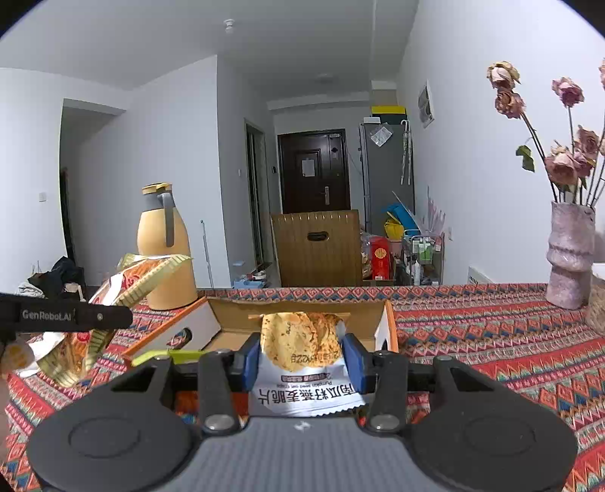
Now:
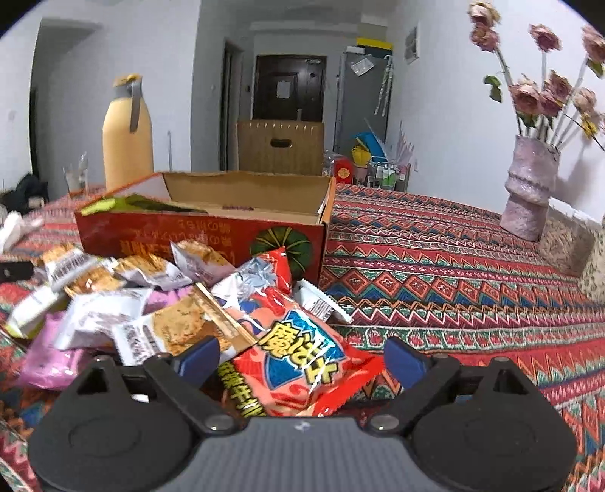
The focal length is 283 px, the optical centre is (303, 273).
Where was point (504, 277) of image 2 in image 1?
[559, 373]
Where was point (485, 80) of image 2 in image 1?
[517, 152]
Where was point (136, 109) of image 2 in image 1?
[170, 221]
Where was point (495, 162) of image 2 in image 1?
[530, 224]
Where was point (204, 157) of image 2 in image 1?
[239, 244]
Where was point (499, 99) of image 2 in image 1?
[532, 168]
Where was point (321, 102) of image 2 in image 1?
[347, 176]
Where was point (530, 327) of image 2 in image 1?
[584, 428]
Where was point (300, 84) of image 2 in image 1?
[323, 161]
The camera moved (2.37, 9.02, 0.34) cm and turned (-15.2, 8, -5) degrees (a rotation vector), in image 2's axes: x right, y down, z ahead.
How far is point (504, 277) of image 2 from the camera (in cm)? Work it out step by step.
Same point in image 1: (559, 373)
Lens distortion: too large to triangulate
Estimated depth ≈ 33.5 cm
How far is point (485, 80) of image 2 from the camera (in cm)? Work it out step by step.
Same point in image 1: (517, 152)
Lens distortion: too large to triangulate
Estimated depth ≈ 40.4 cm
